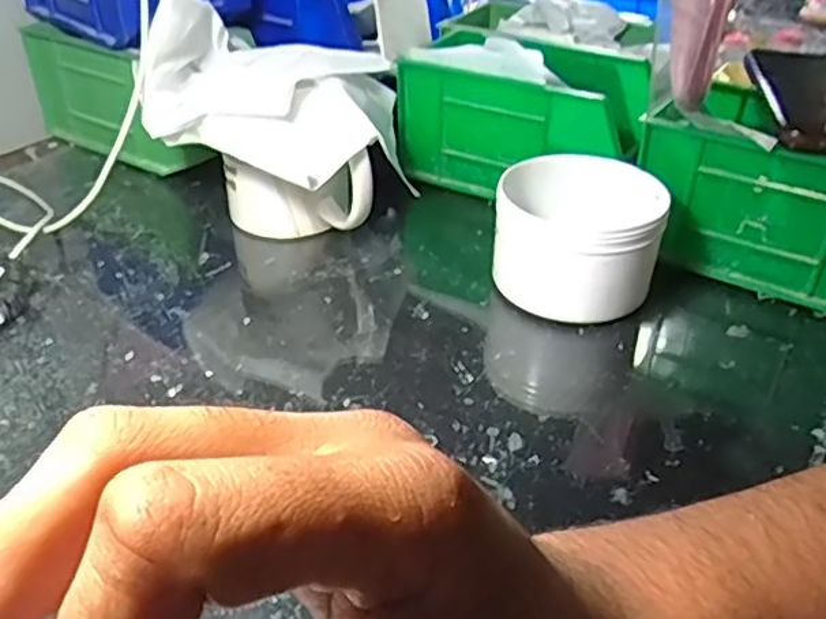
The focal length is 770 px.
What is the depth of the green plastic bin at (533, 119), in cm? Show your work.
Endpoints: (396, 124), (648, 98)
Actual size ≈ 18.2 cm
Size in the image = √((648 − 396)² + (124 − 98)²) = 253 px
Depth = focal length × actual size / size in the image = 770 × 18.2 / 253 = 55.4 cm
